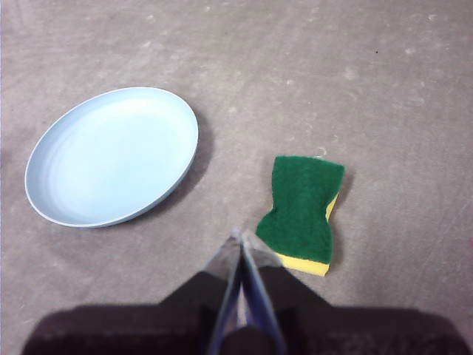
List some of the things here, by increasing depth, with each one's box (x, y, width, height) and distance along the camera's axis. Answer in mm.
1. green and yellow sponge: [256, 156, 88, 120]; 300 mm
2. light blue plate: [25, 87, 173, 140]; 399 mm

